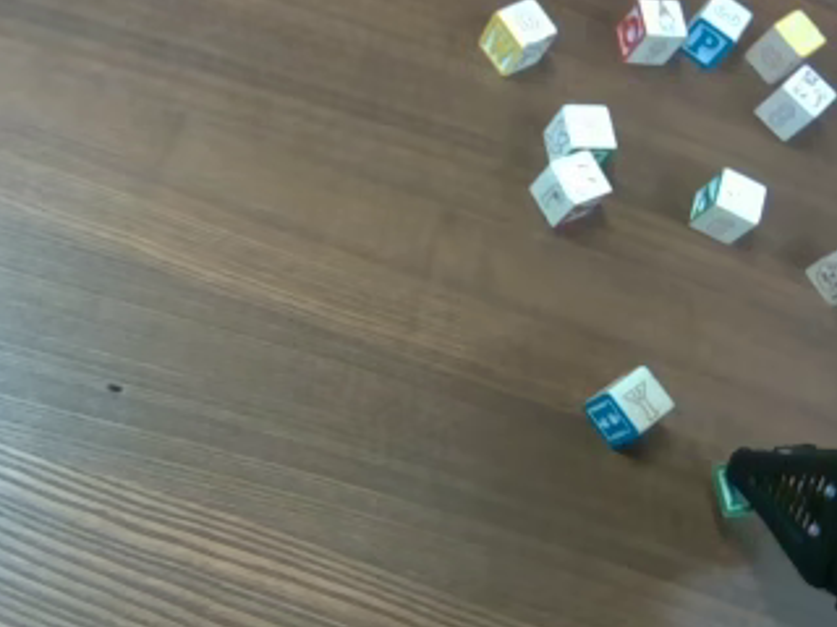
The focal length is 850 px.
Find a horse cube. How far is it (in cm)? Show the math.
Position in the image: (649, 27)
Endpoints: (618, 31), (686, 31)
Span in pixels = 686 - 618 = 68 px
True span ≈ 4.2 cm
Distance from the camera = focal length × true span / span in pixels = 850 × 4.2 / 68 = 52.5 cm
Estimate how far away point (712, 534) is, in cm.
48.4
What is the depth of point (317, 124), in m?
0.51
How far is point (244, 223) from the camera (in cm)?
48.4
